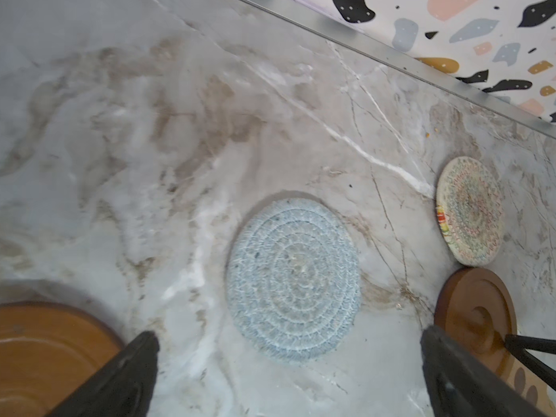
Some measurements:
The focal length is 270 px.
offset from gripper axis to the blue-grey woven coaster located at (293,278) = Right: 6 millimetres; down: 48 millimetres.
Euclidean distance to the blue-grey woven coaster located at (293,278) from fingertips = 97 millimetres.
